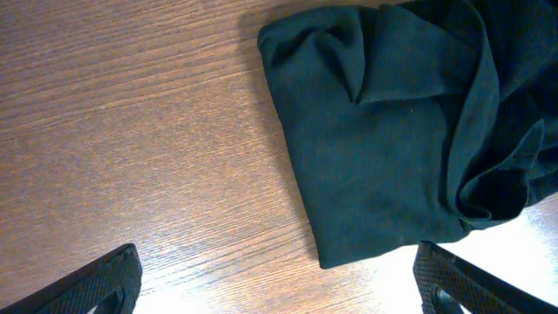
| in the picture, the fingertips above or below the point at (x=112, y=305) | above |
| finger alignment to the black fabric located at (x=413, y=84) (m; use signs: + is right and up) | 0.10, 0.03 |
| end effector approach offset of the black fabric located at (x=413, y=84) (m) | 0.15 |
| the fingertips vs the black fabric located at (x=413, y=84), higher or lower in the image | lower |
